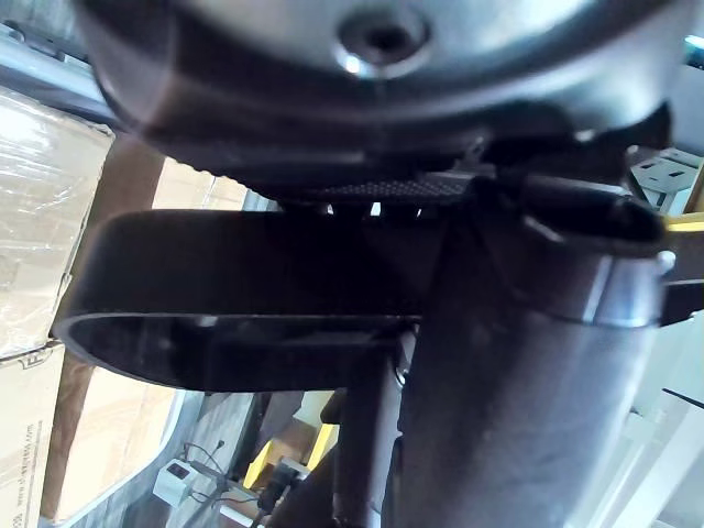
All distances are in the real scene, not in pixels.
| spatial distance point x=40, y=77 to point x=354, y=492 | 36 centimeters. |
| closer to camera (point x=102, y=238 vs point x=354, y=492) | Point x=102, y=238. |
| distance from point x=305, y=275 to point x=102, y=238 | 6 centimeters. |
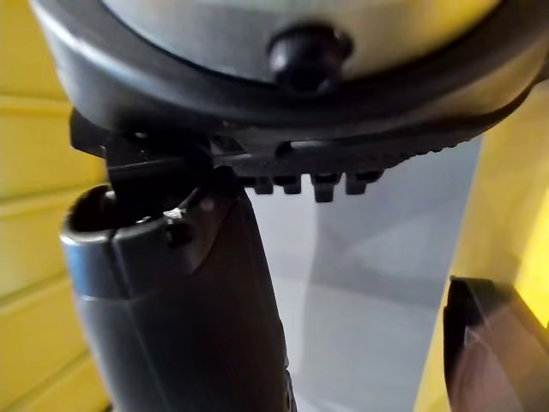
| spatial distance point x=509, y=149 to point x=389, y=160 | 6 centimeters. |
| closer to camera (point x=509, y=149 vs point x=389, y=65) | Point x=389, y=65. |
| distance from point x=247, y=392 to point x=372, y=75 | 8 centimeters. |
